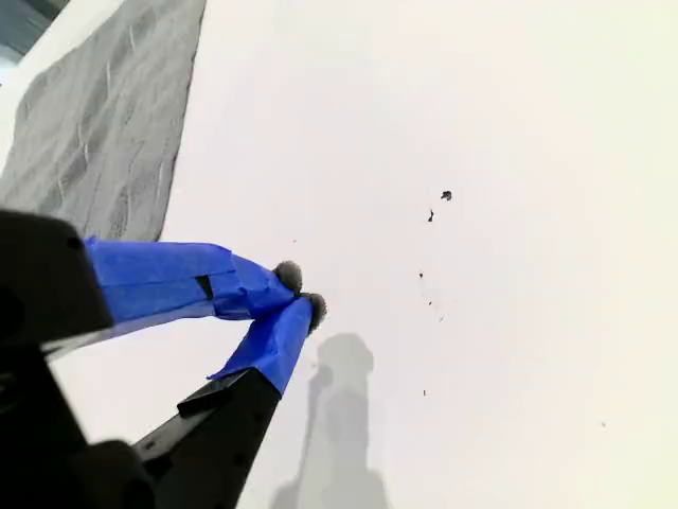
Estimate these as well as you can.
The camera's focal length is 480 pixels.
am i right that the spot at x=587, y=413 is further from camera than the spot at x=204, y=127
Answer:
no
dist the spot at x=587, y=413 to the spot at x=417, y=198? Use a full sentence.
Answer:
The vector from the spot at x=587, y=413 to the spot at x=417, y=198 has a length of 3.4 inches.
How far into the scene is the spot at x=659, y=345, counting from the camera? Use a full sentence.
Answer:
The spot at x=659, y=345 sits 4.4 inches from the camera.
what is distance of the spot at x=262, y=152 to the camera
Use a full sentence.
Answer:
Relative to the camera, the spot at x=262, y=152 sits at a depth of 9.5 inches.
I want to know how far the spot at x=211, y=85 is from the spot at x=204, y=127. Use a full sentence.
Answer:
The real-world distance between the spot at x=211, y=85 and the spot at x=204, y=127 is approximately 1.4 inches.
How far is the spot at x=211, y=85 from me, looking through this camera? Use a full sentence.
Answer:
In camera coordinates, the spot at x=211, y=85 has a depth of 11.9 inches.
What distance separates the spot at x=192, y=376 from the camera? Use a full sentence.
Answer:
The estimated depth of the spot at x=192, y=376 from the camera is 8.0 inches.
